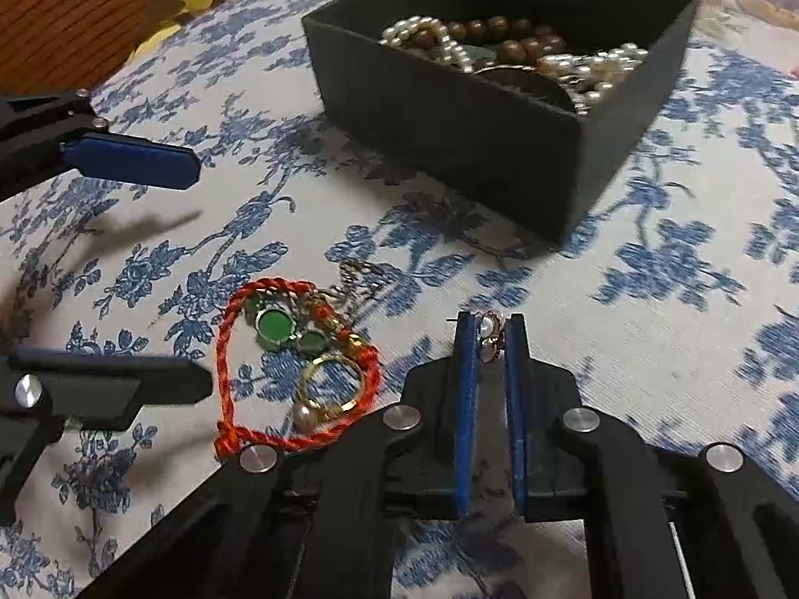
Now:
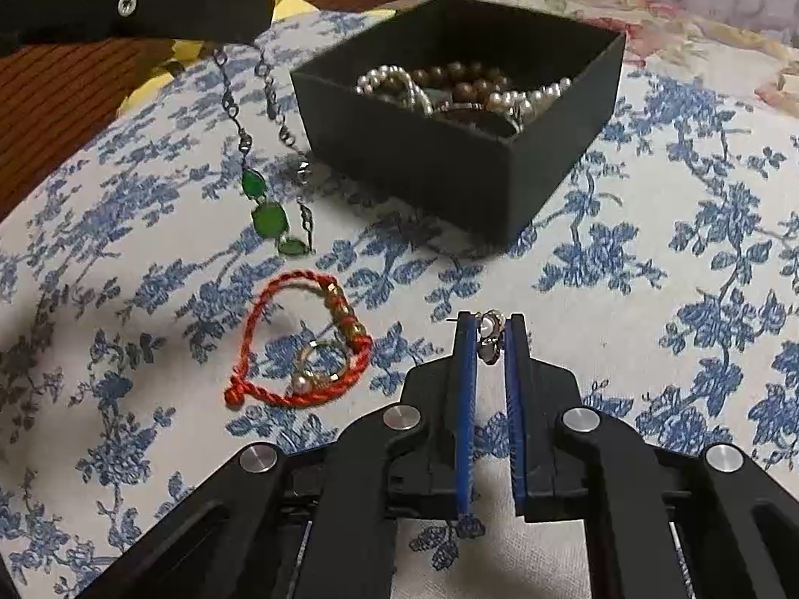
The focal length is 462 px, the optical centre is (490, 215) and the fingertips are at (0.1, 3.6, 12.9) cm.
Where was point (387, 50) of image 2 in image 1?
out of view
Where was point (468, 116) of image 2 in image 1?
[515, 79]
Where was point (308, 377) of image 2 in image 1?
[312, 407]
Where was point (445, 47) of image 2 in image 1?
out of view
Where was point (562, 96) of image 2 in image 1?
[632, 62]
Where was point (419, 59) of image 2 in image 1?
[455, 11]
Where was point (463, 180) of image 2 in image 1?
[515, 160]
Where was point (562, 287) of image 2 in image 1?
[628, 300]
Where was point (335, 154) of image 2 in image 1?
[354, 118]
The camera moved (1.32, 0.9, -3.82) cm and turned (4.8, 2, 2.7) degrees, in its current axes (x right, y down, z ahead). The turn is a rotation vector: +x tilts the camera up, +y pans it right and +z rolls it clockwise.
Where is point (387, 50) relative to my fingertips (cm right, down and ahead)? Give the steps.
In image 1: out of view, so can't triangulate
Depth by eye ≈ 26.1 cm
Right of the camera ≈ -6.2 cm
Down from the camera ≈ -9.9 cm
Offset = (right, down, depth) - fingertips = (-6.2, -9.9, 26.1) - (0.1, 3.6, 12.9) = (-6.3, -13.5, 13.2) cm
Would the fingertips close on that exact spot? no
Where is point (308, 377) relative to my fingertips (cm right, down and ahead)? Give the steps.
In image 1: (312, 407)
Lens distortion: large, but it has little effect on this depth
With the camera's turn undone = (312, 407) rotated by (-4.8, -2, -2.7) degrees = (296, 467)
Shift in y = 467 - 377 = 90 px
Pixels from centre = 467 - 215 = 252 px
Depth = (focal length * move down - pixels from centre * move ahead) / shift = (462 * 0.9 - 252 * (-3.82)) / 90 = (415.8 - (-962.64)) / 90 = 1378.44 / 90 = 15.3 cm
Right of the camera ≈ -6.7 cm
Down from the camera ≈ 6.0 cm
Offset = (right, down, depth) - fingertips = (-6.7, 6.0, 15.3) - (0.1, 3.6, 12.9) = (-6.8, 2.4, 2.4) cm
Would the fingertips close on that exact spot? no
